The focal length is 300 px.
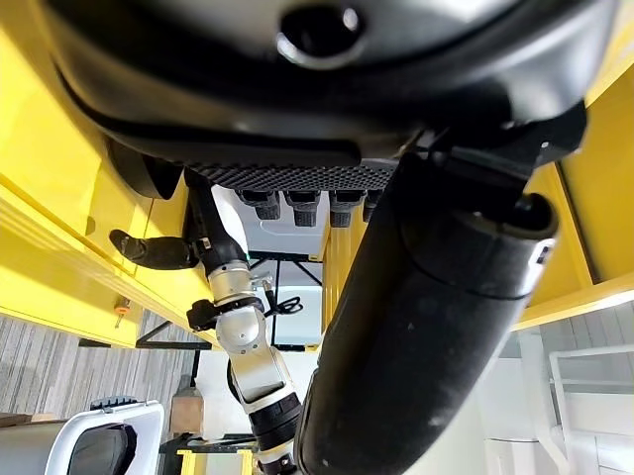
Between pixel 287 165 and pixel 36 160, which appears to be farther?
pixel 36 160

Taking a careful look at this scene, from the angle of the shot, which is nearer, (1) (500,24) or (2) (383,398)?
(1) (500,24)

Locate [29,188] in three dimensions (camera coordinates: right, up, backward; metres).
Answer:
(-0.267, 0.056, -0.257)

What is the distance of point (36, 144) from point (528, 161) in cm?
37.5

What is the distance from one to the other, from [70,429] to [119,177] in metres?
0.421

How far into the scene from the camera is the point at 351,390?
71 millimetres

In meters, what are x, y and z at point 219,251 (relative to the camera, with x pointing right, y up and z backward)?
(-0.131, -0.001, -0.346)

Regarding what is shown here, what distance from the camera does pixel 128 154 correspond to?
0.359 m

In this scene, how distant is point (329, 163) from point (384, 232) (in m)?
0.019

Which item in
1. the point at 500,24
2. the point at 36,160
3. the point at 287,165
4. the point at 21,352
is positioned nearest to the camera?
the point at 500,24

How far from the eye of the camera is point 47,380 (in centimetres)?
99.3

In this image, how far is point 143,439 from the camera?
784 millimetres

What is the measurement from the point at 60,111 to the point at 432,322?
39.0cm

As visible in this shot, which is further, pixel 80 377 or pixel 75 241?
pixel 80 377

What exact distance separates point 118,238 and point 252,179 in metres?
0.399

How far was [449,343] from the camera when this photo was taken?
0.203 ft

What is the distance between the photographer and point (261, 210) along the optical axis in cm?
13.7

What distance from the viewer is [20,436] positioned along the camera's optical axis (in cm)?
49.1

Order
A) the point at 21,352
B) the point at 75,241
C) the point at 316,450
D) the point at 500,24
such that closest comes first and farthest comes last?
the point at 500,24 → the point at 316,450 → the point at 75,241 → the point at 21,352

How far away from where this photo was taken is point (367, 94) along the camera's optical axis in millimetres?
48

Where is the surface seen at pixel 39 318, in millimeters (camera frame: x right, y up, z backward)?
(-727, -165, -728)

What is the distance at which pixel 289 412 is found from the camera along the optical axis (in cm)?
29.7

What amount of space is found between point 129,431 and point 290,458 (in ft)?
2.302
